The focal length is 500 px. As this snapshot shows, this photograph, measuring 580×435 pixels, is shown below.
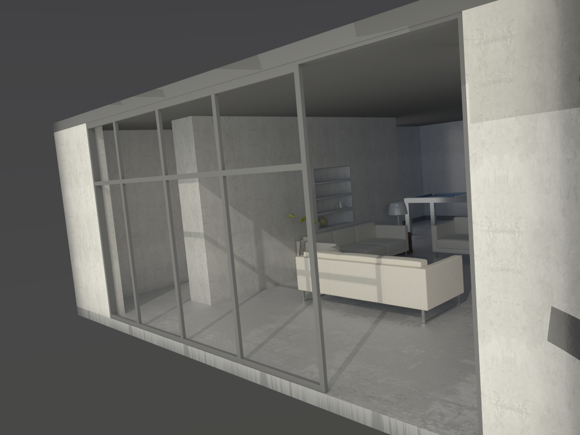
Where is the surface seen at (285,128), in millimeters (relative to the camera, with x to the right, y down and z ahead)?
(-64, -1353, 7619)

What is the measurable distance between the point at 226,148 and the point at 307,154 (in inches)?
132

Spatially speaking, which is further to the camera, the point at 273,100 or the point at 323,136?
the point at 323,136

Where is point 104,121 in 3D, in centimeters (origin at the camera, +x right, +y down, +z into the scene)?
(-218, -113, 589)

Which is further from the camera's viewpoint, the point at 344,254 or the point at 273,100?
the point at 344,254

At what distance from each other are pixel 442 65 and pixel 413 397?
275cm

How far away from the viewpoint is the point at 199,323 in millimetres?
5955

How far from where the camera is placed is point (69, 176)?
685 centimetres

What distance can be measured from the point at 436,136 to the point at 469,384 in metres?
10.1

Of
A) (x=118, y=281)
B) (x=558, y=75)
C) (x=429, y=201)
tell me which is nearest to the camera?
(x=558, y=75)

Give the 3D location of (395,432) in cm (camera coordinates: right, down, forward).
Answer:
(71, 146, 341)

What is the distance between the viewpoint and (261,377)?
4382 mm

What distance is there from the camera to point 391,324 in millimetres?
5319

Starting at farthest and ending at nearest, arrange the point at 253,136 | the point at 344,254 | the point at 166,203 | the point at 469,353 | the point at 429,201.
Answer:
the point at 429,201
the point at 253,136
the point at 344,254
the point at 166,203
the point at 469,353

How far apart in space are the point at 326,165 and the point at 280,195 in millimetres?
1166

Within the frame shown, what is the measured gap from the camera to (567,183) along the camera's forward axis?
2.44 meters

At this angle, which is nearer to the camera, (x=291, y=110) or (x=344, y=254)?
(x=344, y=254)

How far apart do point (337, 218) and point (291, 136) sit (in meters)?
1.87

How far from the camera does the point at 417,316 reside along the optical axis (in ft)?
18.1

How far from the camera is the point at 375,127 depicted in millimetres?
9213

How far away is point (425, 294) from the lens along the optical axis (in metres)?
5.16

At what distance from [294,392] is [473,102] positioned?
2.66m

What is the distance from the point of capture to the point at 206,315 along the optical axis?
6236 millimetres
